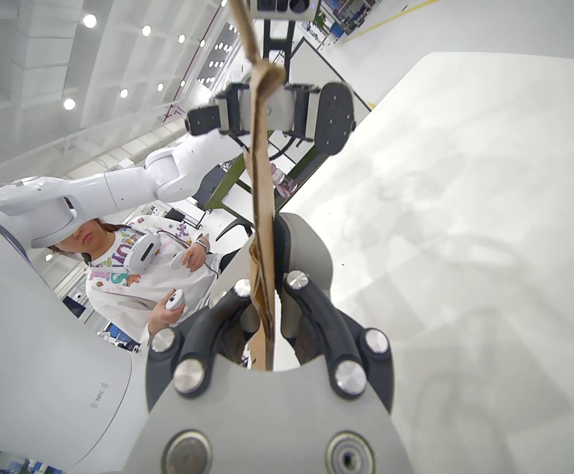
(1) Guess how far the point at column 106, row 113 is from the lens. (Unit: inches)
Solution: The camera is 158.6 inches from the point at column 106, row 113.
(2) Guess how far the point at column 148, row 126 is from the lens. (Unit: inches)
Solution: The camera is 195.8 inches from the point at column 148, row 126.
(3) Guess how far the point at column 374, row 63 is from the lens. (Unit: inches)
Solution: The camera is 73.8 inches from the point at column 374, row 63.
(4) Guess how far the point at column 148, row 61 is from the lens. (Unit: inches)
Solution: The camera is 162.0 inches from the point at column 148, row 61.
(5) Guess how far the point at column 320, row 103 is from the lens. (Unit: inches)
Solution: The camera is 7.0 inches from the point at column 320, row 103.
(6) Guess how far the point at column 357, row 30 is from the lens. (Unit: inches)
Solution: The camera is 105.9 inches from the point at column 357, row 30.
